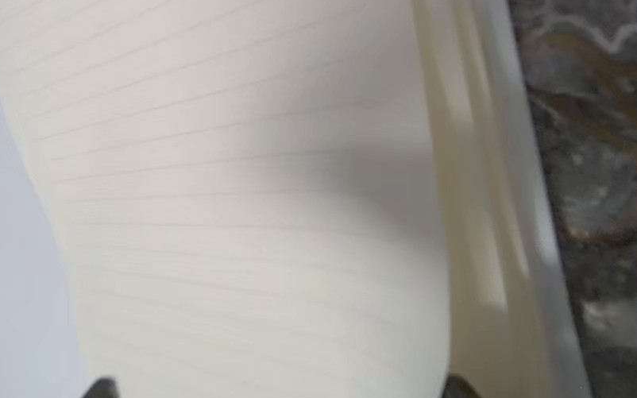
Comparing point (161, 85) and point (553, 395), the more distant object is point (161, 85).
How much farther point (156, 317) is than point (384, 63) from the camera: 6.5cm.
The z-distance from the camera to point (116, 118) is 15.2cm.
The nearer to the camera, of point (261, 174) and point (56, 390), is point (261, 174).
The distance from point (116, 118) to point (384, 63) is 8.8cm.
